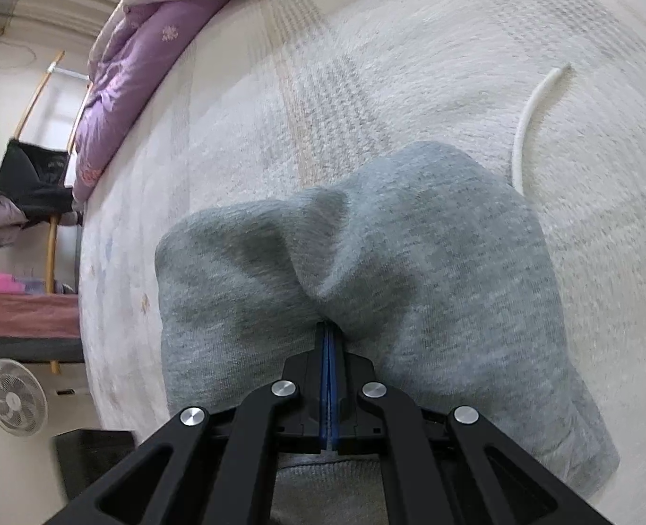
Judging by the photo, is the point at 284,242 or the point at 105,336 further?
the point at 105,336

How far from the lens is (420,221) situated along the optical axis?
0.10 meters

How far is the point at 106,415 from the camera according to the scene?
529 mm

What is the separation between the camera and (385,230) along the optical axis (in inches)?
4.03

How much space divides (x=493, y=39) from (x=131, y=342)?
558 mm

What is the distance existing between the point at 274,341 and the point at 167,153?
0.36 m

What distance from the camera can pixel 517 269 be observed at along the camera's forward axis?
0.09 meters

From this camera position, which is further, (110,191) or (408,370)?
(110,191)

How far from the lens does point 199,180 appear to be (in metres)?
0.28

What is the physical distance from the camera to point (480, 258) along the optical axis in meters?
0.09

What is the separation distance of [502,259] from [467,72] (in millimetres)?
120

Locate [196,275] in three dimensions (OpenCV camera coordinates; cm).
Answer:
(-5.5, 0.5, 11.8)

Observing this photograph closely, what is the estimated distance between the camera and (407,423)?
0.06m

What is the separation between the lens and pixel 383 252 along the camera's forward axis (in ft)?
0.33

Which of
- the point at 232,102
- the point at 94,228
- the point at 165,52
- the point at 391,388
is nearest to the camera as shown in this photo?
the point at 391,388

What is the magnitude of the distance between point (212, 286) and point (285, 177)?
4.55 inches

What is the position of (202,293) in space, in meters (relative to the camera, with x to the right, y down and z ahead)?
(-0.051, 0.013, 0.115)
